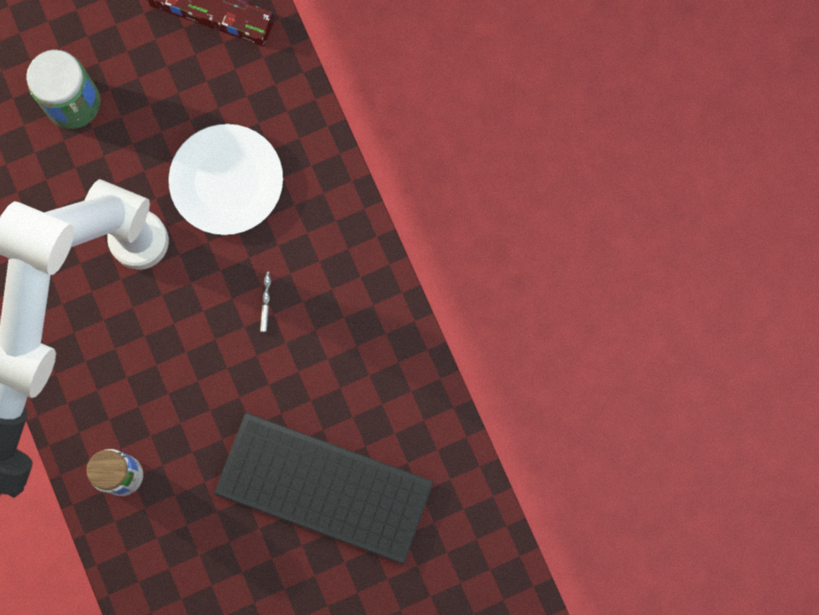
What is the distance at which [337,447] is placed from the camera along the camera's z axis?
7.081 feet

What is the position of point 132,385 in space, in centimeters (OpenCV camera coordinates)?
(-41.9, 11.8, 218.8)

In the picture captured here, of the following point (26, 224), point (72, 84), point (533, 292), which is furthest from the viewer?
point (533, 292)

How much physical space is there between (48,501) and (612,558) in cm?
113.4

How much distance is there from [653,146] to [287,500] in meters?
1.29

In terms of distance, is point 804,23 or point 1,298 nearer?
point 1,298

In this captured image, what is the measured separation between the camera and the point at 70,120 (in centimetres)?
221.8

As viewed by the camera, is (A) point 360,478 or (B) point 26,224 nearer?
(B) point 26,224

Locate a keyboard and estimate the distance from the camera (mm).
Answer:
[324, 488], 2147 mm

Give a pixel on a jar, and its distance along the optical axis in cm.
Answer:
[114,472], 204.0 cm

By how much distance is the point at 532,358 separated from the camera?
2949 millimetres

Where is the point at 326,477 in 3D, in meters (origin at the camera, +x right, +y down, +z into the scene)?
(-0.124, 0.253, 2.147)

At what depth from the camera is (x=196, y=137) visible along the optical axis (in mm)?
2241

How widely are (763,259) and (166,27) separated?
135.9 cm

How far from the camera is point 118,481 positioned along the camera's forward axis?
2.04 meters

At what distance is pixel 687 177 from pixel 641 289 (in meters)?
0.26

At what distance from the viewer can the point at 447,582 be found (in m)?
2.14

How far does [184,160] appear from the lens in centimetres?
223.8

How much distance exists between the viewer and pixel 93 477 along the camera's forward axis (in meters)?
2.04
